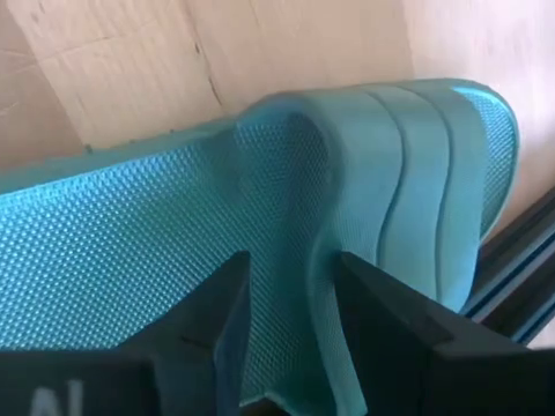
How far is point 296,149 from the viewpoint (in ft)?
0.37

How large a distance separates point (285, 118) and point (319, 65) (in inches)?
2.17

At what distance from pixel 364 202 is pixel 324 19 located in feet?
0.28

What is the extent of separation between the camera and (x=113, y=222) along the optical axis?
0.315ft

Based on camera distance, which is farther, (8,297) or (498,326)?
(498,326)

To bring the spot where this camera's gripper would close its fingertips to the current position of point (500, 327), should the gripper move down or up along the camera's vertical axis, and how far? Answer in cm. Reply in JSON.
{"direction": "down", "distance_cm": 5.9}

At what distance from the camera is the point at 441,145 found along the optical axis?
12.0cm

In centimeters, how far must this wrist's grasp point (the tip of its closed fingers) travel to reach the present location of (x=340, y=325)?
2.1

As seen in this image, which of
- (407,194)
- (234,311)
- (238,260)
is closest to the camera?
(234,311)

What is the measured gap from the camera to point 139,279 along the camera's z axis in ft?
0.33

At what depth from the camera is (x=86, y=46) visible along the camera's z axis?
0.11m

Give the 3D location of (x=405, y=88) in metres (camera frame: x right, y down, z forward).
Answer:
(0.044, -0.041, 0.130)

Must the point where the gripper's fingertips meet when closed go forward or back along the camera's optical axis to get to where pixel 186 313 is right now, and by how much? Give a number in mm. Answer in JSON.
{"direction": "back", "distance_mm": 44}

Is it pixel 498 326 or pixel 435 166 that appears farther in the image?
pixel 498 326

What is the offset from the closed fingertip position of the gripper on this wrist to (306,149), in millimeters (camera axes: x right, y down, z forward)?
(1, -36, 4)

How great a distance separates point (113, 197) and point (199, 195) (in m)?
0.02

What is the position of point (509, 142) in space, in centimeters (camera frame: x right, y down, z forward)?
(10.5, -3.0, 17.1)

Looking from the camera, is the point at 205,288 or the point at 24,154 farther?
the point at 24,154

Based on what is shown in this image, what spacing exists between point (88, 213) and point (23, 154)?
0.03 m

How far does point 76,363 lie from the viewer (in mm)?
34

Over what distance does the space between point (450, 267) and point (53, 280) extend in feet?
0.41

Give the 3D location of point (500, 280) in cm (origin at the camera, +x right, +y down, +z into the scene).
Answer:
(13.4, 4.4, 22.9)

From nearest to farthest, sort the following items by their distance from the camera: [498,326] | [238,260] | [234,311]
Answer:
[234,311] → [238,260] → [498,326]

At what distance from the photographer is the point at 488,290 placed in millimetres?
224

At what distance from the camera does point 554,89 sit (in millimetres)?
248

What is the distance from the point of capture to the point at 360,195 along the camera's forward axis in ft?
0.35

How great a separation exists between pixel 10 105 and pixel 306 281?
0.10 metres
